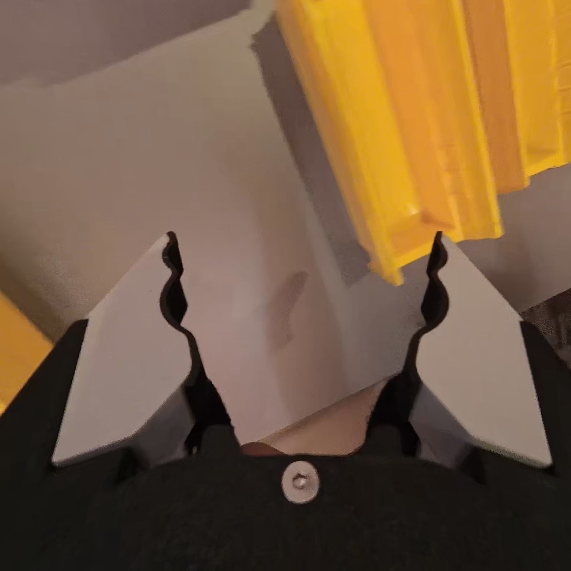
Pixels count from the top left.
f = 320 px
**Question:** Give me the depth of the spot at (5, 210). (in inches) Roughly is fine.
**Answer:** 13 inches.

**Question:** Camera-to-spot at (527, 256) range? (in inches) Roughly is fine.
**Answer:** 17 inches.

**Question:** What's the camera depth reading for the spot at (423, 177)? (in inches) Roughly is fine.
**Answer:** 13 inches.

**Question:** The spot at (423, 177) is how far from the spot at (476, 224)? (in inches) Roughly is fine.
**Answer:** 3 inches.

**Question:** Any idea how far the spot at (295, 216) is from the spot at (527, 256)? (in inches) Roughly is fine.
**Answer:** 14 inches.

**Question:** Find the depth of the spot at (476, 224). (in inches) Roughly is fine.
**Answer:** 11 inches.

